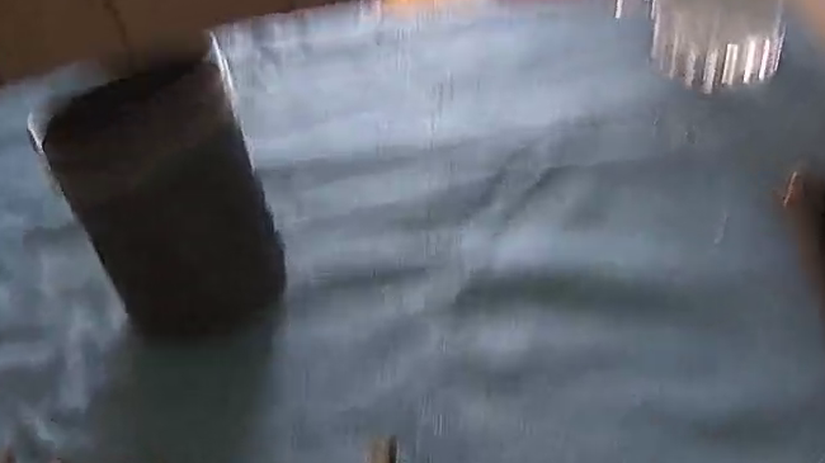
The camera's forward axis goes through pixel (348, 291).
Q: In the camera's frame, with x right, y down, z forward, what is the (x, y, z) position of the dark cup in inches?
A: (-2.5, -1.6, 11.4)
